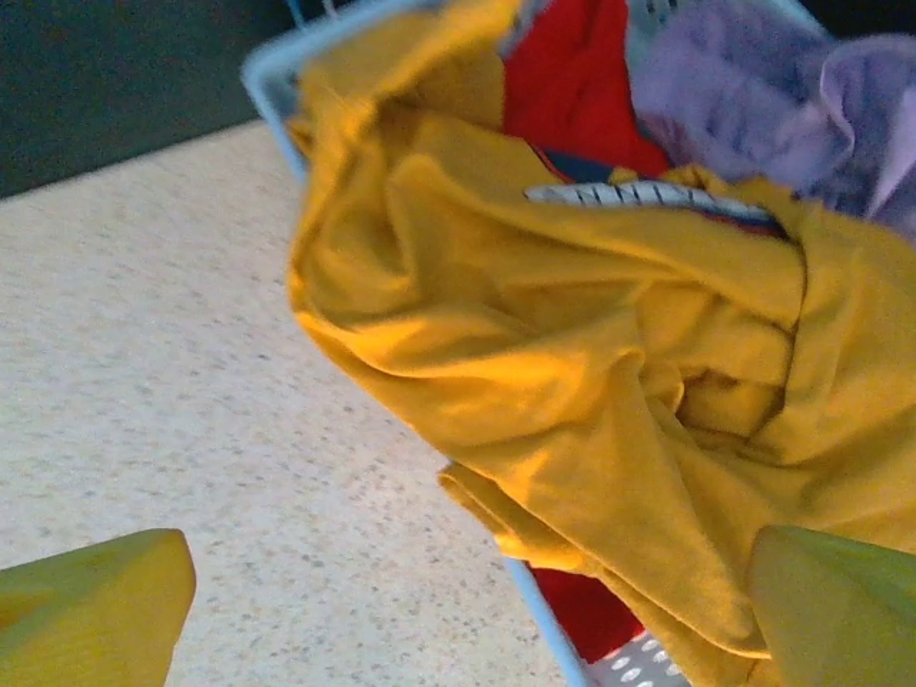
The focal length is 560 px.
For the fingers to point straight at the crumpled red t-shirt near (564, 86), how much horizontal and vertical travel is needed? 58 mm to the right and 66 mm up
how far left or right do the fingers have to go to be in line with the lavender t-shirt near (773, 93) 154 mm to the right
The mustard-yellow t-shirt near (573, 329) sideways from the fingers: how far? 38 mm to the right
